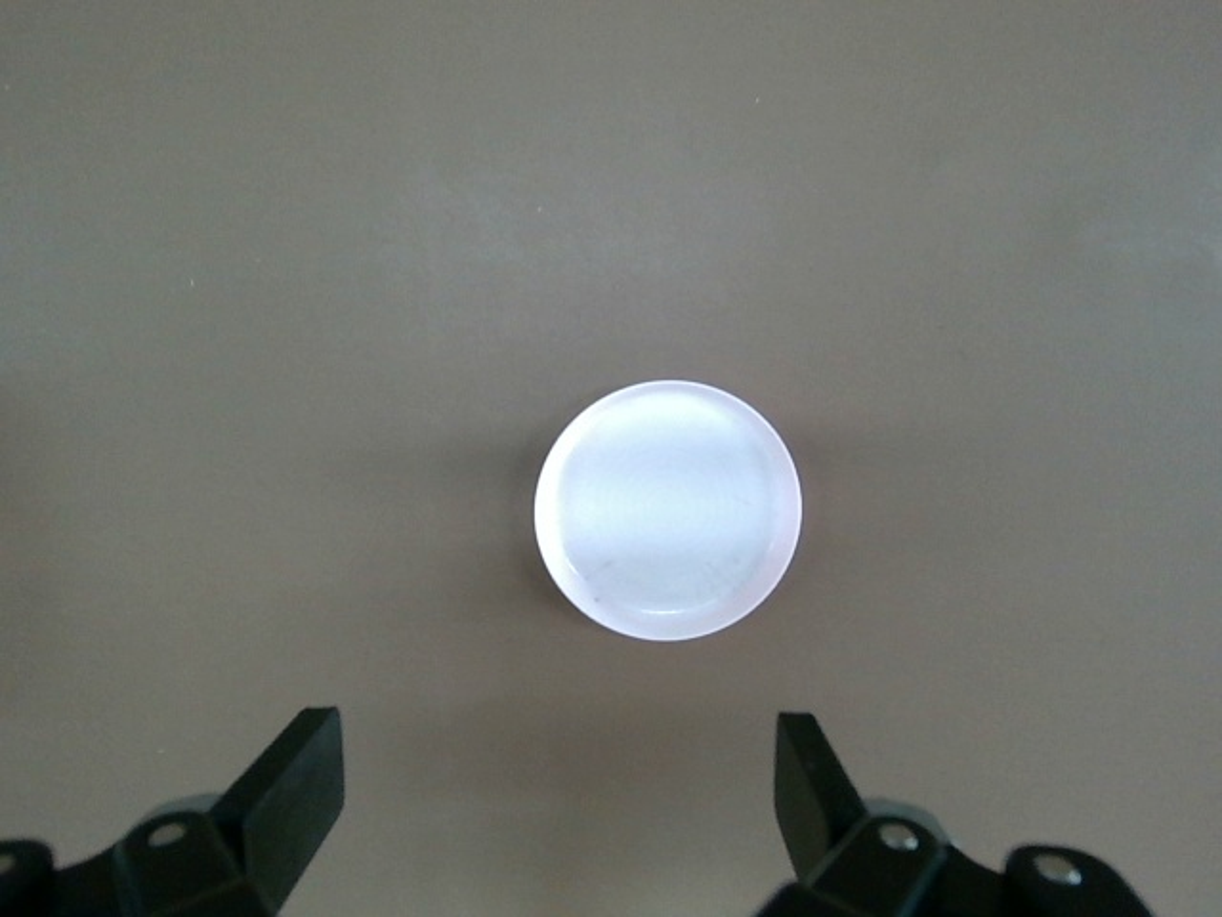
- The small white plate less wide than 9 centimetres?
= No
